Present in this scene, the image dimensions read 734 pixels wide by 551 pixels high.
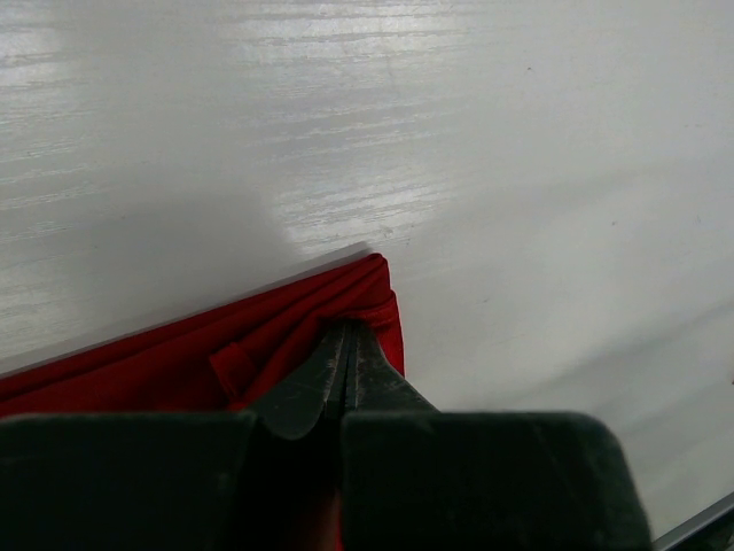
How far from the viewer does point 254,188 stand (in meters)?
0.121

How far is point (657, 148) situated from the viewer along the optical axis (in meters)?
0.184

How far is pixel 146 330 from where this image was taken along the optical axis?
126mm

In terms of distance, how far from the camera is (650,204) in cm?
19.8

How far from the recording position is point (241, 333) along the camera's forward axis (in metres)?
0.136

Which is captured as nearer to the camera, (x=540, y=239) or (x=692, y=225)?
(x=540, y=239)

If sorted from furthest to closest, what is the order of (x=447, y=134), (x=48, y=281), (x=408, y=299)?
(x=408, y=299) → (x=447, y=134) → (x=48, y=281)

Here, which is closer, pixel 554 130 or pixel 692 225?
pixel 554 130

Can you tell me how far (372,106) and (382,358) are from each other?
0.229ft

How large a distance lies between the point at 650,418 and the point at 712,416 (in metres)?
0.092

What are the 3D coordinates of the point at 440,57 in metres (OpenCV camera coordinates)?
(0.020, -0.064, 0.127)

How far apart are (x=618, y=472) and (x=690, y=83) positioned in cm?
20.1

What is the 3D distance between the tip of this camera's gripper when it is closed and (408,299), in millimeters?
25

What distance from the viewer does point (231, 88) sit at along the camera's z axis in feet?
0.356

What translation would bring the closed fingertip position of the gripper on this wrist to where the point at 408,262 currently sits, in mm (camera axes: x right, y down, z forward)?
(19, -23, 5)

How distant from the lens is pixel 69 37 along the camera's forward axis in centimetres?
9.2

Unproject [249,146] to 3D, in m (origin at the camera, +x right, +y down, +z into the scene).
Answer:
(-0.031, -0.035, 0.116)

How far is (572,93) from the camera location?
0.153 metres

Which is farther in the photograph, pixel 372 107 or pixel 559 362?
pixel 559 362

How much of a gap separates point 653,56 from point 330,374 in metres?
0.163

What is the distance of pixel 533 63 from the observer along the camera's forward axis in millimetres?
141

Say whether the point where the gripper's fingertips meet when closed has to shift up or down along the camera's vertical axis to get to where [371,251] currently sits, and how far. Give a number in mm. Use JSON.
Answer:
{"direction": "up", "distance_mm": 26}

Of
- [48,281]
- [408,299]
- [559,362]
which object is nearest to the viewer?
[48,281]

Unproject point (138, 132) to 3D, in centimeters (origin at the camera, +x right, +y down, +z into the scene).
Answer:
(-5.4, -3.5, 10.4)

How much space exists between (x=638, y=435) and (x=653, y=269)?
14.6 cm

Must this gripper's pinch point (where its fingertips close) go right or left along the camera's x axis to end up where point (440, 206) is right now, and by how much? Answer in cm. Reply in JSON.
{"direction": "right", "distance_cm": 2.9}
